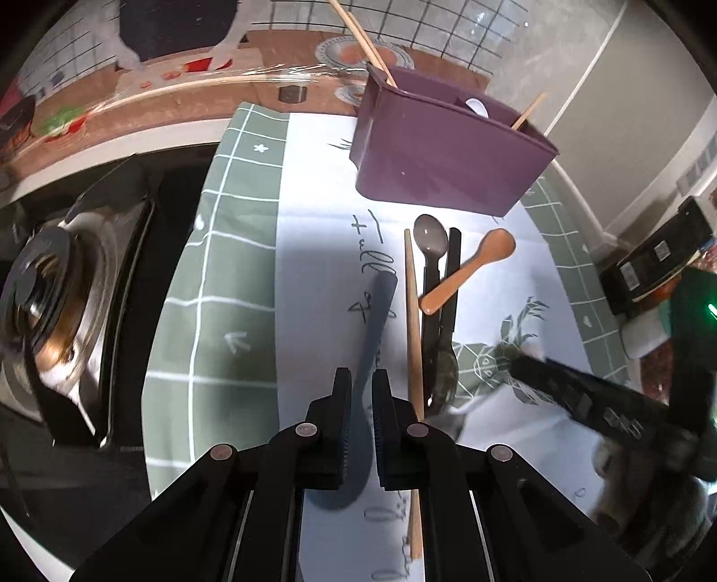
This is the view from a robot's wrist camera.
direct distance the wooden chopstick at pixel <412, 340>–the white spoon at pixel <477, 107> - 23.0 cm
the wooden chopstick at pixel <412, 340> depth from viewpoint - 18.1 cm
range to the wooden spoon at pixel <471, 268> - 21.3 cm
